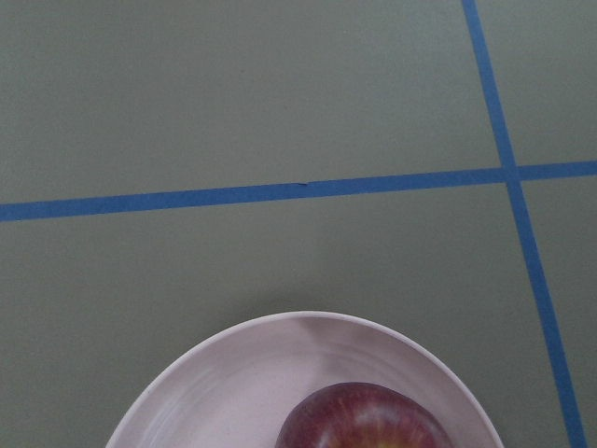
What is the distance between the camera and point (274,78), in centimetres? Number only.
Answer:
27.5
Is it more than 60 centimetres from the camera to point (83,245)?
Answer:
No.
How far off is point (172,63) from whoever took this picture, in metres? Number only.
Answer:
0.271
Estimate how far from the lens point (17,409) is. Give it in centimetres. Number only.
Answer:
21.7
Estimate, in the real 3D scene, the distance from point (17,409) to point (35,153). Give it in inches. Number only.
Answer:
5.4
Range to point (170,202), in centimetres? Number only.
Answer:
25.0
